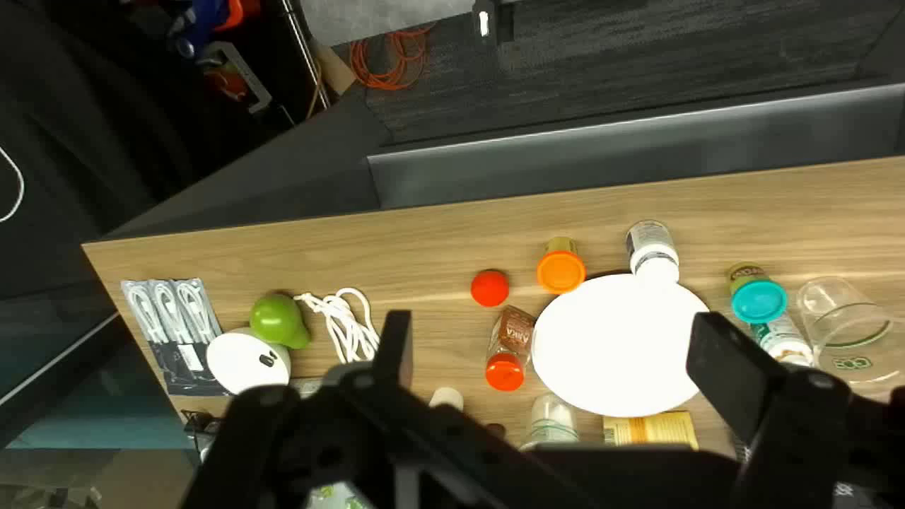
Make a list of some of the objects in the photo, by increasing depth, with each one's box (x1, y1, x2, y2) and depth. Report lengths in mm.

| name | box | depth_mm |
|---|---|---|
| white round container | [626, 220, 679, 283] | 508 |
| jar with teal lid | [728, 262, 788, 324] | 533 |
| jar with orange lid | [537, 237, 586, 295] | 563 |
| jar with orange lid | [485, 305, 535, 392] | 581 |
| clear plastic cup | [797, 276, 905, 399] | 586 |
| red ball | [471, 270, 509, 307] | 605 |
| white oval plate | [532, 274, 708, 417] | 656 |
| green pear | [249, 293, 310, 349] | 688 |
| white rope bundle | [293, 288, 380, 363] | 727 |
| white round container | [206, 327, 291, 394] | 774 |
| packaged white cable | [170, 278, 223, 344] | 776 |
| packaged white cable | [121, 280, 170, 344] | 795 |
| packaged white cable | [148, 280, 206, 372] | 806 |
| orange cable | [349, 25, 434, 90] | 1654 |

